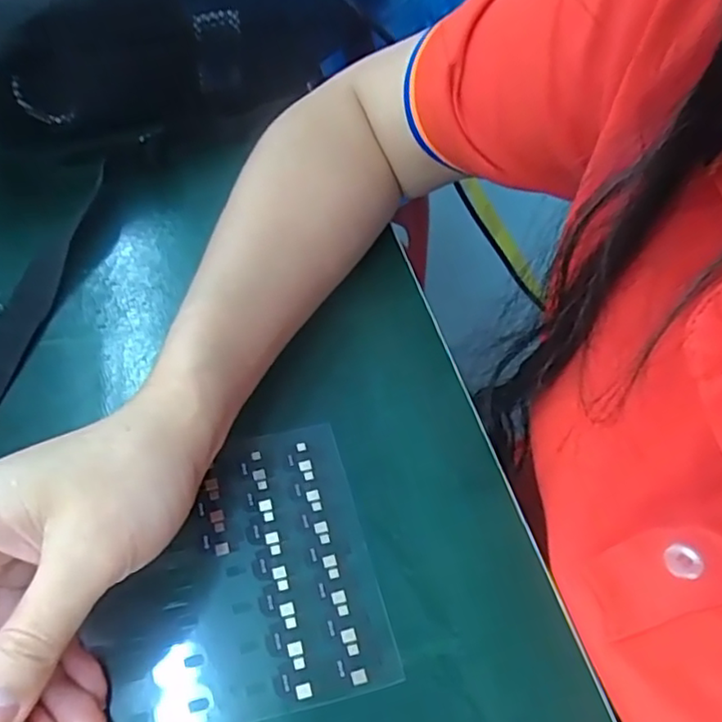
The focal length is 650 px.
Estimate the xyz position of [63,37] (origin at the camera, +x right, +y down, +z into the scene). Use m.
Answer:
(-0.173, -0.188, 0.370)

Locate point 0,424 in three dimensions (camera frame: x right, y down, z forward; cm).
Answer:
(-16.0, 2.8, 27.8)

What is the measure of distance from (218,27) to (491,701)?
400 mm

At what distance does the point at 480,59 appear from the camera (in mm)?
273

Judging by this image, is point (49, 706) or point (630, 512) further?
point (630, 512)

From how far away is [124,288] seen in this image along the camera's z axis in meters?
0.339

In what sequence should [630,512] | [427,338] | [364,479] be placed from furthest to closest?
[427,338], [364,479], [630,512]

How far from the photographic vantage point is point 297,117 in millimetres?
327

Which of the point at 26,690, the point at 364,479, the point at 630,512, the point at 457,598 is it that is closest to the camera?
the point at 26,690

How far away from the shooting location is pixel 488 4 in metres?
0.279

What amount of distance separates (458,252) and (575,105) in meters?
0.122

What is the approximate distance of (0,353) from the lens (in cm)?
30.2

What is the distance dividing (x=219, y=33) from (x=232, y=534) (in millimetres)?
318

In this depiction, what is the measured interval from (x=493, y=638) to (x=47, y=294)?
268 mm

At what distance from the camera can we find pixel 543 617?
0.259 meters

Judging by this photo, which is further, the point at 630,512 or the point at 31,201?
the point at 31,201

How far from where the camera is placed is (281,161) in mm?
307

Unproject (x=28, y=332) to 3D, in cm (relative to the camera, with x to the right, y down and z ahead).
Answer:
(-16.4, -1.4, 31.1)

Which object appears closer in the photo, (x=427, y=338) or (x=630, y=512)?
(x=630, y=512)

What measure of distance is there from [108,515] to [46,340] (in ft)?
0.492

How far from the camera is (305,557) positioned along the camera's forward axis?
0.261 meters

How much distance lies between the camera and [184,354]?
24.4 centimetres

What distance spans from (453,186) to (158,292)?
0.557 feet
